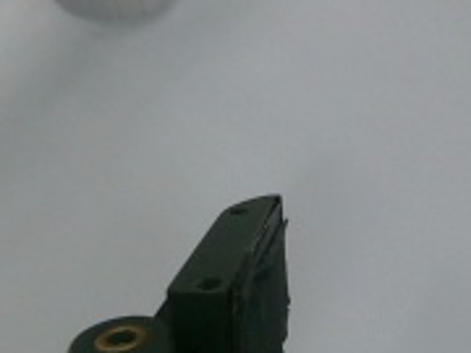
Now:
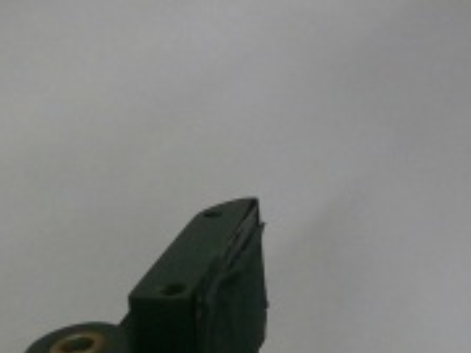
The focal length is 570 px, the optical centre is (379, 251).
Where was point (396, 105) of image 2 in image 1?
[386, 213]
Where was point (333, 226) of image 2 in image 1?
[332, 348]
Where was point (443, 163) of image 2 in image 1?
[434, 270]
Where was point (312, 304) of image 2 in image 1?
out of view
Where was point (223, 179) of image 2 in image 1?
hidden
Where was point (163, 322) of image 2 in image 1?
on the gripper
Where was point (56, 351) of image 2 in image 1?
on the gripper
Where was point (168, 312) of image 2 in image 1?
on the gripper
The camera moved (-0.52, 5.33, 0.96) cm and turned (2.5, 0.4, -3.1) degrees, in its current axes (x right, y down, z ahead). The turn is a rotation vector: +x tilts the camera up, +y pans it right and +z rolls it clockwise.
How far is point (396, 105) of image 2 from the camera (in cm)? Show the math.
Match in image 1: (386, 213)
Lens distortion: small
Without the rotation = (386, 213) rotated by (-2.5, -0.4, 3.1) degrees = (383, 238)
Parallax in y = 238 - 105 = 133 px
Pixels from centre = 238 - 251 = -13 px
Depth = (focal length × move down - pixels from centre × move ahead) / parallax = (570 × 5.33 - (-13) × 0.96) / 133 = (3038.1 - (-12.48)) / 133 = 3050.58 / 133 = 22.9 cm
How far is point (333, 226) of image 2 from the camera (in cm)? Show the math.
Match in image 1: (332, 348)
Lens distortion: small
Without the rotation = (332, 348) rotated by (-2.5, -0.4, 3.1) degrees = (322, 371)
Parallax in y = 371 - 226 = 145 px
Pixels from centre = 371 - 251 = 120 px
Depth = (focal length × move down - pixels from centre × move ahead) / parallax = (570 × 5.33 - 120 × 0.96) / 145 = (3038.1 - 115.2) / 145 = 2922.9 / 145 = 20.2 cm
